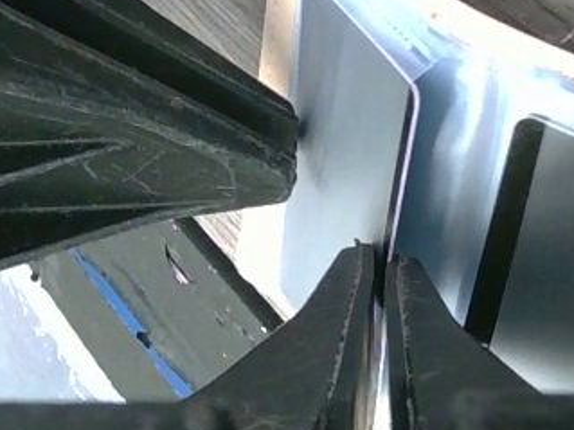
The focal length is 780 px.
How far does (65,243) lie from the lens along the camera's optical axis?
17.0cm

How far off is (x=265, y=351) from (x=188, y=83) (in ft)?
0.260

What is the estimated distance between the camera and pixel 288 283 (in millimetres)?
206

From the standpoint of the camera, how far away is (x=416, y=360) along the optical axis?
91 millimetres

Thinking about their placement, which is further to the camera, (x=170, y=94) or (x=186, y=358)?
(x=186, y=358)

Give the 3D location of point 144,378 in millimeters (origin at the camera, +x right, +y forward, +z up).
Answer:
(-50, 294, -59)

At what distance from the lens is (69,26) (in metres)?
0.150

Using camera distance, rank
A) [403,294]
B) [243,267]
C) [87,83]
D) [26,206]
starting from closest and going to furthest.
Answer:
[403,294] → [87,83] → [26,206] → [243,267]

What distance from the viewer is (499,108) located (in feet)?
0.432

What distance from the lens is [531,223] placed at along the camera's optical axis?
13.2 cm

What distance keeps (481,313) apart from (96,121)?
8.0cm

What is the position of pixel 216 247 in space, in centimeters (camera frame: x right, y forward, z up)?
(-2.0, 24.1, -1.0)

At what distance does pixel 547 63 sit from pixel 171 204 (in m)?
0.084

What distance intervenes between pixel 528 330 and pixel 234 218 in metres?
0.102

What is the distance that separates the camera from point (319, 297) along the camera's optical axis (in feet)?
0.387

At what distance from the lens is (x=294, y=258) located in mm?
199

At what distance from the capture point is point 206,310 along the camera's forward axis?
0.251 metres

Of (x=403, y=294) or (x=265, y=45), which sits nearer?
(x=403, y=294)

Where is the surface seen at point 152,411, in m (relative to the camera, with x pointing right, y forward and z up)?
(-0.006, 0.036, -0.009)

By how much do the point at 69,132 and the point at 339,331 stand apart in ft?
0.241

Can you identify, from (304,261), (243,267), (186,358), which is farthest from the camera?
(186,358)

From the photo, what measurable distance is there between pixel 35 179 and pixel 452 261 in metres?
0.084

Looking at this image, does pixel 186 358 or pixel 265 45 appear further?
pixel 186 358
